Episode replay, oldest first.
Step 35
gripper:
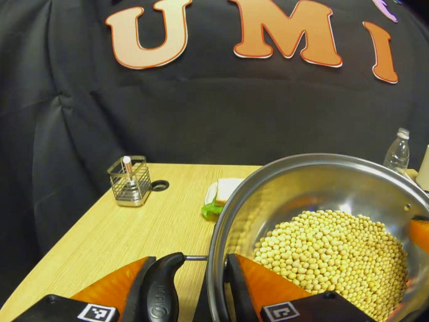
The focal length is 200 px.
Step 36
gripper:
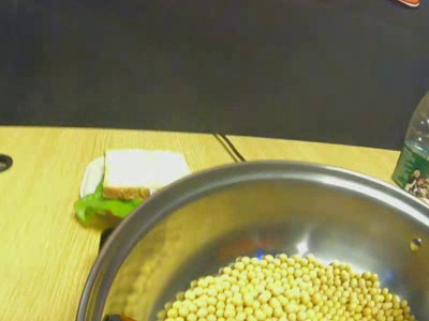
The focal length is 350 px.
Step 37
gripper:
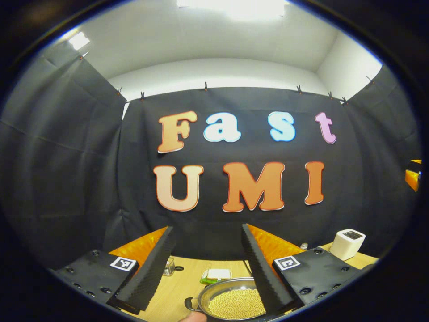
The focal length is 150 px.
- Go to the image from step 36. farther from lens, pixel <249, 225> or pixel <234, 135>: pixel <234, 135>
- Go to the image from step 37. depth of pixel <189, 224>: 683 mm
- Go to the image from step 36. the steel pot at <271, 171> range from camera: 242 mm
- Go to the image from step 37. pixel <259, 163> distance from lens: 694 mm
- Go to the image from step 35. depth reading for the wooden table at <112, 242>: 307 mm
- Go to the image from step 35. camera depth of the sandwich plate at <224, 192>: 426 mm
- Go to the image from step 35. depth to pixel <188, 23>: 449 mm
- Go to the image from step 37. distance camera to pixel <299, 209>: 633 mm
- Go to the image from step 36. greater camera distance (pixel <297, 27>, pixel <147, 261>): pixel <297, 27>
